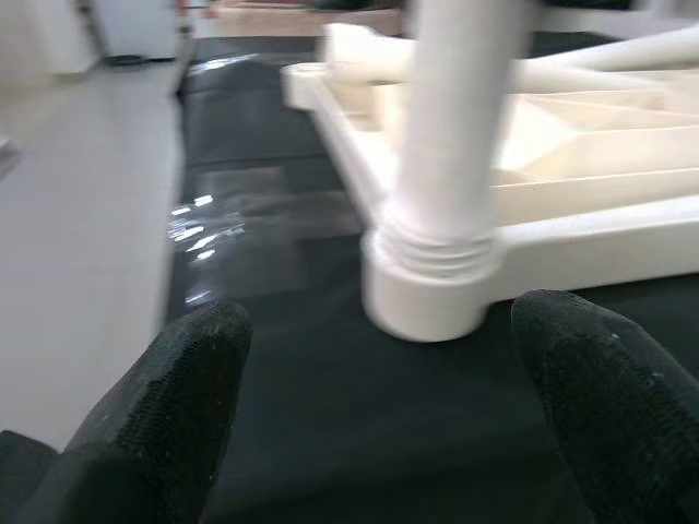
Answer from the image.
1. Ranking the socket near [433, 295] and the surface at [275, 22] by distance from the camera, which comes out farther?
the surface at [275, 22]
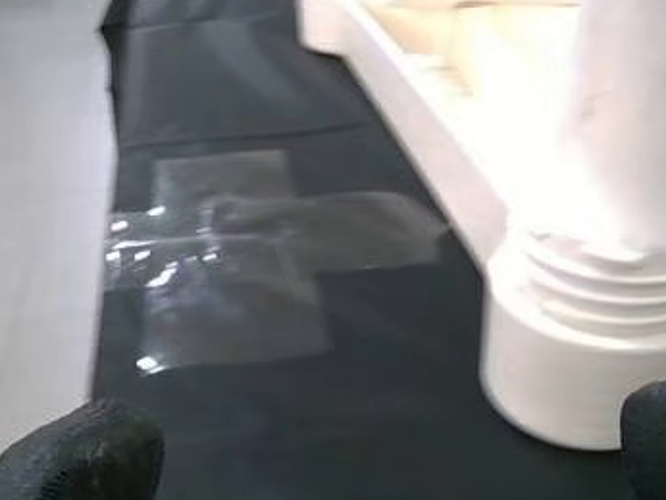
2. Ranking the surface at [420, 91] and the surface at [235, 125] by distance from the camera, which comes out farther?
the surface at [235, 125]
